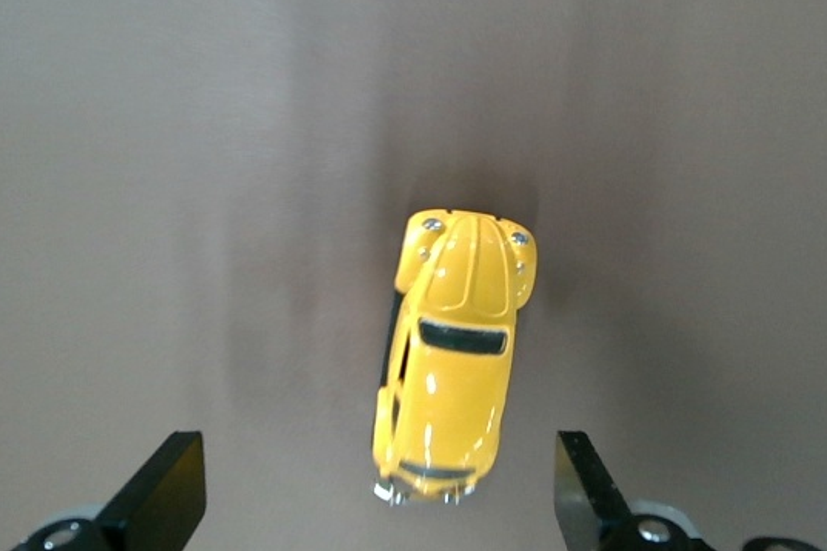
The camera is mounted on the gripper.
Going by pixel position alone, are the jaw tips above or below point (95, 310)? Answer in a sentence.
The jaw tips appear below point (95, 310) in the photo.
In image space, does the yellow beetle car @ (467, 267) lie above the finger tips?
Yes.
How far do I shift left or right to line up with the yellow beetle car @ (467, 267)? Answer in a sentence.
The lateral move that lines the hand up with the yellow beetle car is 1.0 in to the right.
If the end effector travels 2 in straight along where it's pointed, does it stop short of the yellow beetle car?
no
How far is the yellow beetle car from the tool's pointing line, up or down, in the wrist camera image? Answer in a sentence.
In the eye-in-hand camera, the up/down gap between the gripper's aim and the yellow beetle car is 1.7 in up.
